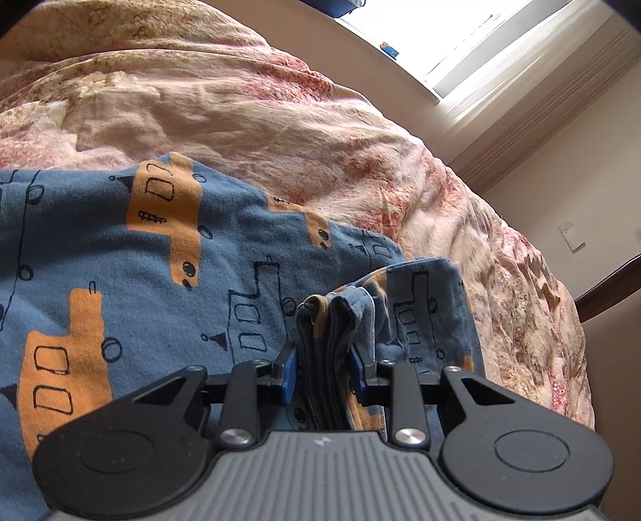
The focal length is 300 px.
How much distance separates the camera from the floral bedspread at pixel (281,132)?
around 224 millimeters
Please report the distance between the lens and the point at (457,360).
around 211 millimeters
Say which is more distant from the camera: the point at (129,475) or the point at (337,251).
the point at (337,251)
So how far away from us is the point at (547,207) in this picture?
around 1183 millimeters
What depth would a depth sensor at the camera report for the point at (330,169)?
around 256 millimeters
